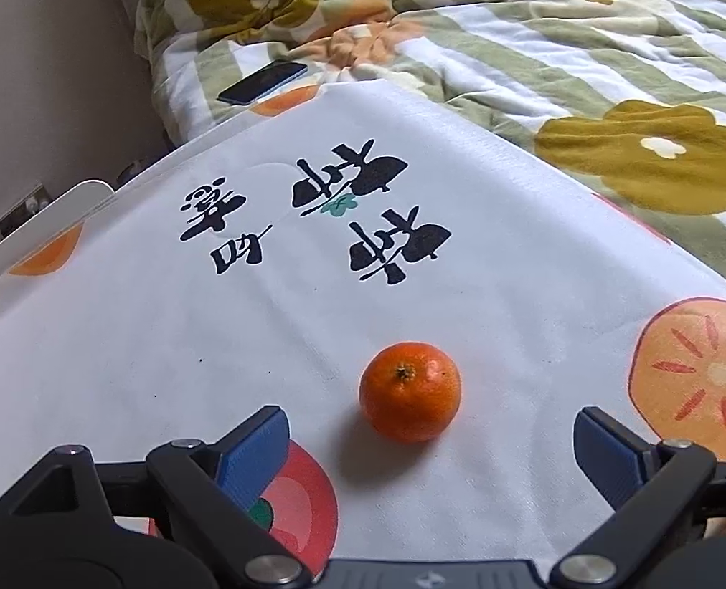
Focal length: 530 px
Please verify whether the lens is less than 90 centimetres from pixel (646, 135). yes
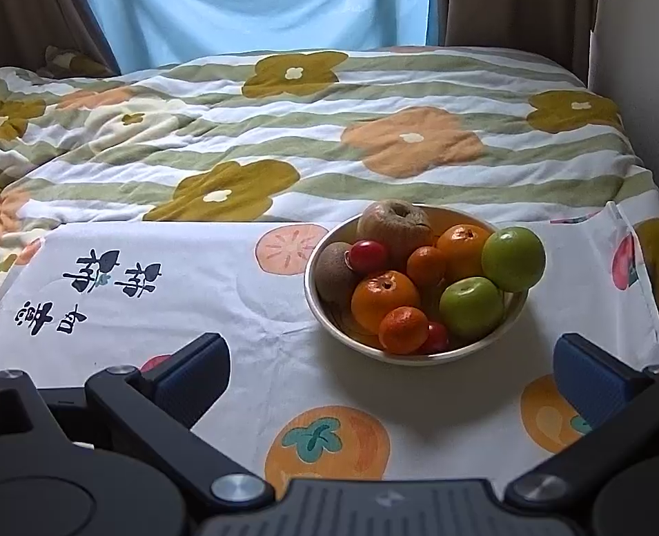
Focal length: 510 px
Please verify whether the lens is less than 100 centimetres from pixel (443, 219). yes
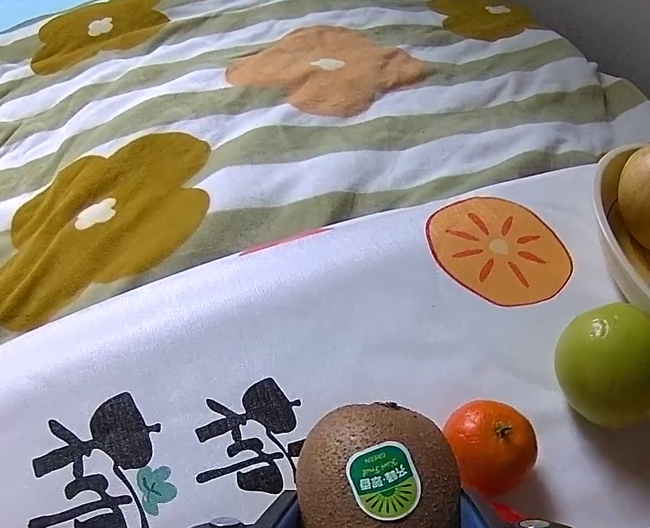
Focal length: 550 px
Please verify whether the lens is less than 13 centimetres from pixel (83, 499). no
